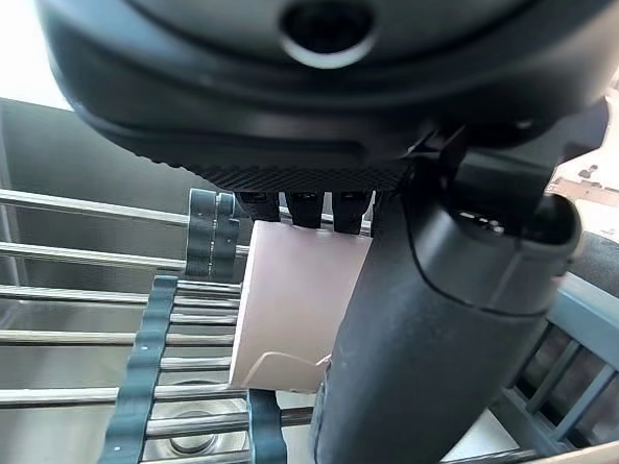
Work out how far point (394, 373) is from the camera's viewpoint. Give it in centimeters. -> 7.8 centimeters
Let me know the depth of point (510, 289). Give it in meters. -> 0.062 meters
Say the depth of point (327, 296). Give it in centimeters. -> 11.5 centimeters
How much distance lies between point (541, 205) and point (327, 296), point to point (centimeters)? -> 7.2 centimeters
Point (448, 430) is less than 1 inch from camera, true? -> No
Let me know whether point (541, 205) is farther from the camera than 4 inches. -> No
